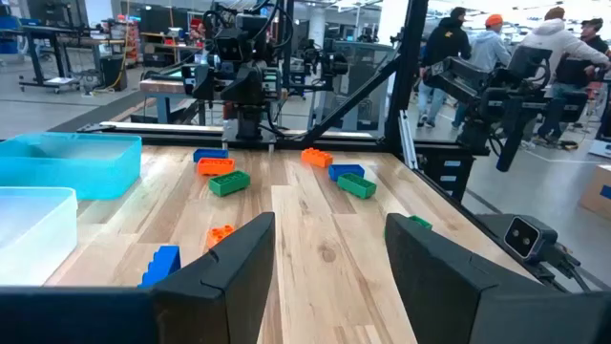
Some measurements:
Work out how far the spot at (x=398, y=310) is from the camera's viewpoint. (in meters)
0.320m
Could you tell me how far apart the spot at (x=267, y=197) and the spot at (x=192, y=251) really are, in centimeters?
17.0cm
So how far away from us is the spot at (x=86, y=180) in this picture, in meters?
0.449m
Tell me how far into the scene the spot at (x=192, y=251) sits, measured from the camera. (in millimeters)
375mm
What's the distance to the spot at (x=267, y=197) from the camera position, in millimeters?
518mm
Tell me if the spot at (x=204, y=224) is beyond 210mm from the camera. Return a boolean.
true
